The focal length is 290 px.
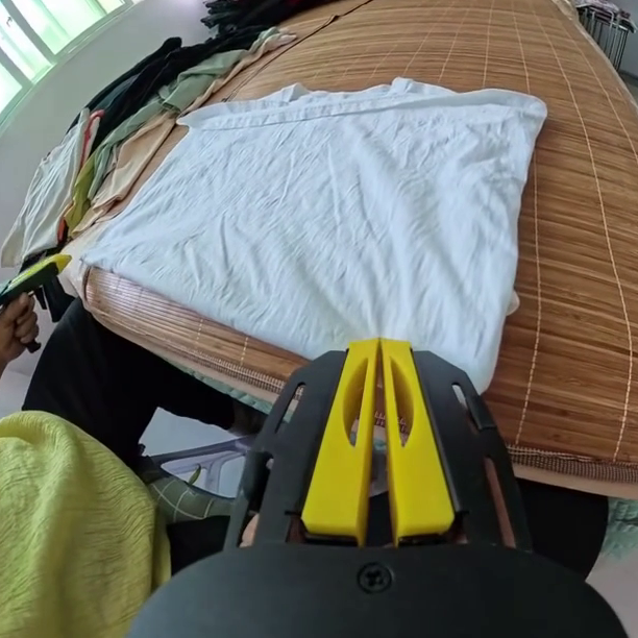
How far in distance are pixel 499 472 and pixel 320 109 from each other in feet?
1.538

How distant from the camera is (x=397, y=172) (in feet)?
0.822

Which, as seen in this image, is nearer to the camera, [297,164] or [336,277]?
[336,277]

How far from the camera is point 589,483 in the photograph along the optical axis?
0.348 feet

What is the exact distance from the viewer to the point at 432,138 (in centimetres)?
26.6

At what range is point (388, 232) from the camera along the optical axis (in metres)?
0.209

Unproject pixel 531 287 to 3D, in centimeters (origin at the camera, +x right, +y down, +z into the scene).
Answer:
(14.2, -2.6, 16.2)

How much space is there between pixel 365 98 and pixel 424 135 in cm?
14.5

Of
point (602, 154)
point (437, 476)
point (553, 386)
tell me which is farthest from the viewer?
point (602, 154)

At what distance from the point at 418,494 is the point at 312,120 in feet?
1.481

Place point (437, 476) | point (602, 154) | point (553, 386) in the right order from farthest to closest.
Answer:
point (602, 154), point (553, 386), point (437, 476)

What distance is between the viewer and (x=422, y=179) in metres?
0.235

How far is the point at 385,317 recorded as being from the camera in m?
0.175

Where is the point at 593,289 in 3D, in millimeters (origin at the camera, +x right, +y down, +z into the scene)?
(192, -29, 146)

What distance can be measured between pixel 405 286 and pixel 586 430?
5.79 inches

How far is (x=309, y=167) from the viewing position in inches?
12.36

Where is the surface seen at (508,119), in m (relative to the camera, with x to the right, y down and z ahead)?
(0.188, -0.228, 0.232)

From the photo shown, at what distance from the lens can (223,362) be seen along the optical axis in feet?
0.767

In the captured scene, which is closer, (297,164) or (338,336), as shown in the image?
(338,336)

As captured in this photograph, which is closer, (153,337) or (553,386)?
(553,386)

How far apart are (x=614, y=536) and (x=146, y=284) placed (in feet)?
1.825

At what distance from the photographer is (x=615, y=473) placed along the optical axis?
3.83 inches

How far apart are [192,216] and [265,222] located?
13.4 cm
